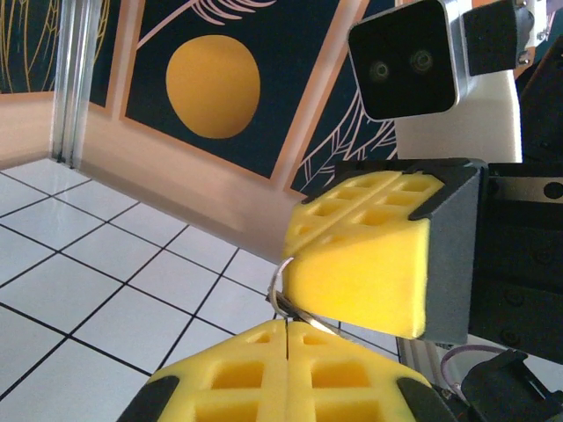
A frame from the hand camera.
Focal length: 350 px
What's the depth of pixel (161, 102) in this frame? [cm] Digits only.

64.6

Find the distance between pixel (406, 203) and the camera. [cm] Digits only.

10.6

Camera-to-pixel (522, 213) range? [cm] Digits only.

12.8

